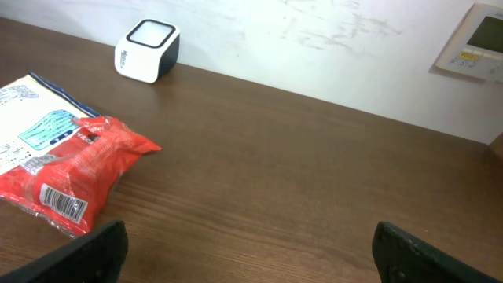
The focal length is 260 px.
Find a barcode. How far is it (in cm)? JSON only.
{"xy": [64, 202], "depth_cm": 22.7}
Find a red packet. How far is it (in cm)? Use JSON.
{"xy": [75, 170], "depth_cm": 23.2}
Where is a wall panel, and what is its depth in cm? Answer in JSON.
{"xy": [474, 39], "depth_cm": 49.7}
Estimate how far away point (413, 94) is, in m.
0.58
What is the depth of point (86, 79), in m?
0.47
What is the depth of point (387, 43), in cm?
53.1
